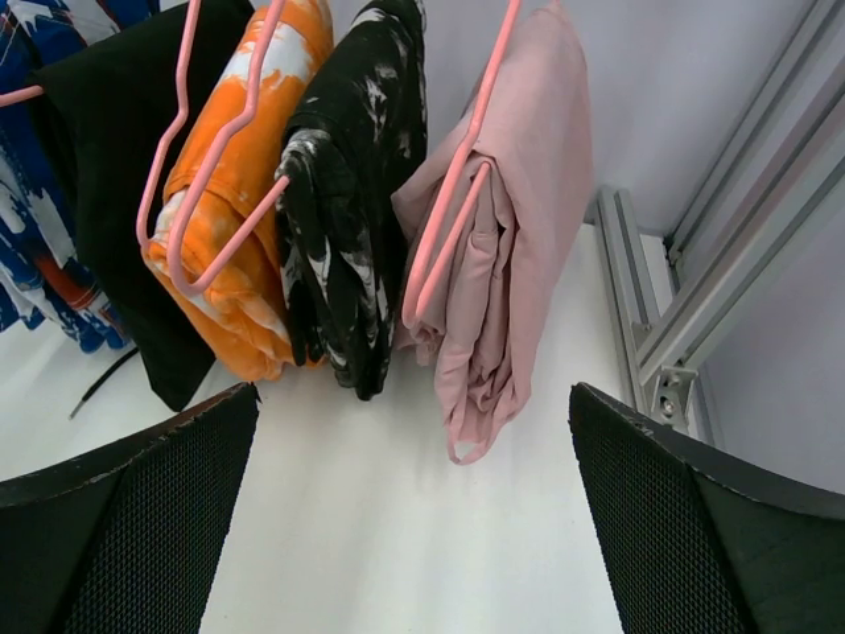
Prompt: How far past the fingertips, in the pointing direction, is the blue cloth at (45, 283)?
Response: Depth-wise, along the approach, the blue cloth at (45, 283) lies in front of the fingers by 19.6 centimeters.

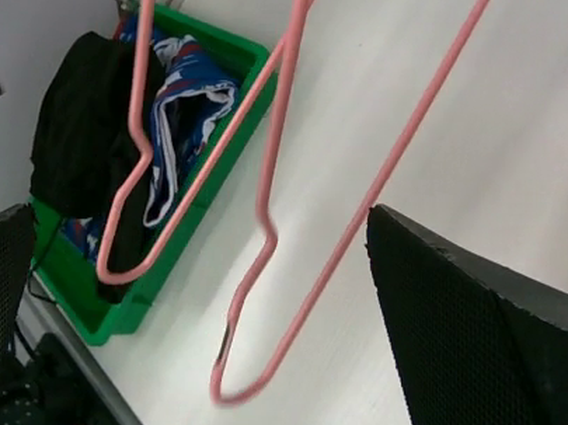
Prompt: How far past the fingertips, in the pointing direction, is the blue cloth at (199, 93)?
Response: Depth-wise, along the approach, the blue cloth at (199, 93) lies in front of the fingers by 31.2 centimeters.

